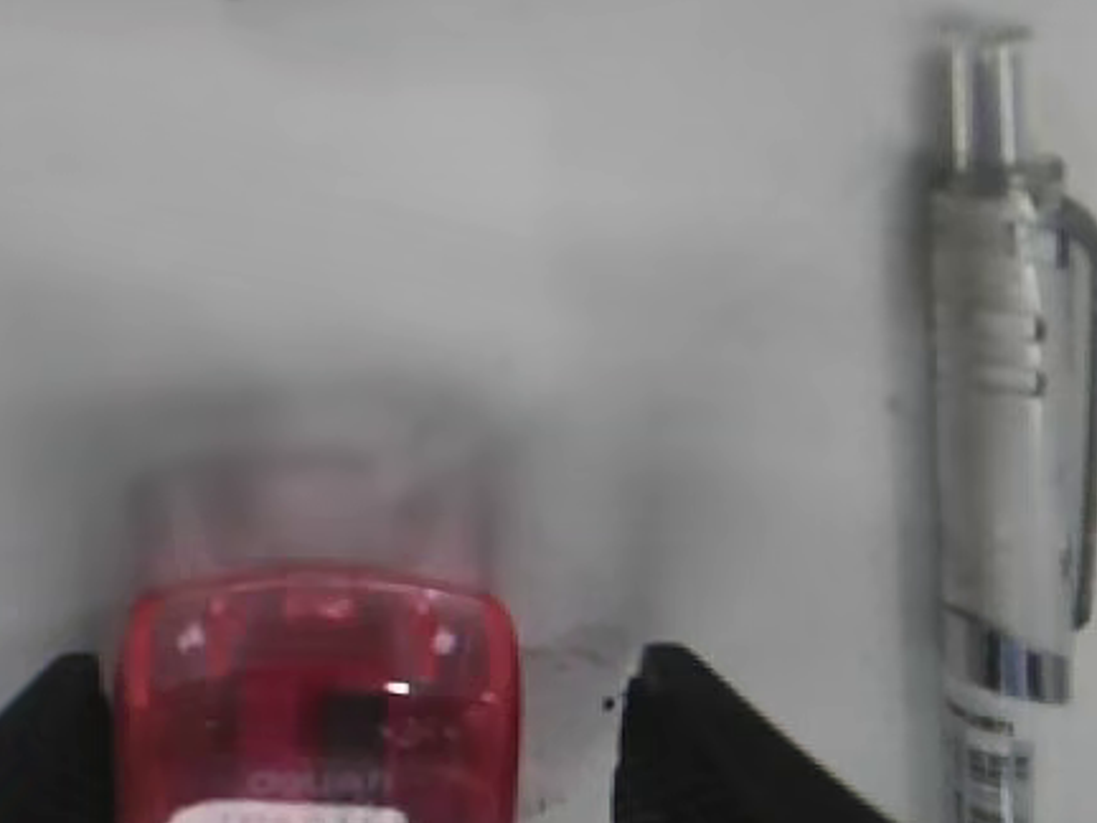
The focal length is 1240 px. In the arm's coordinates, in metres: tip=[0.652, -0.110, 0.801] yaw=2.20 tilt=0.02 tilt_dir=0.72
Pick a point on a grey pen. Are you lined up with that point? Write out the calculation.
Grey pen: pixel (1019, 255)
Spot straight below the gripper: (361, 686)
Offset right in the picture ≈ 0.056 m
Offset up in the picture ≈ 0.042 m
Picture right, in the arm's axes = (cos(yaw), sin(yaw)) = (cos(2.20), sin(2.20)) = (-0.589, 0.808)
Picture up, in the arm's axes = (-sin(yaw), cos(yaw)) = (-0.808, -0.589)
Move = offset right × picture right + offset up × picture up = 0.056 × (-0.589, 0.808) + 0.042 × (-0.808, -0.589) = (-0.067, 0.021) m
Goal = tip + move = (0.652, -0.110) + (-0.067, 0.021) = (0.585, -0.089) m
Length of the move = √((-0.067)² + 0.021²) = 0.070 m
Lined up (within 0.02 m)? 0.070 ≥ 0.02, so no
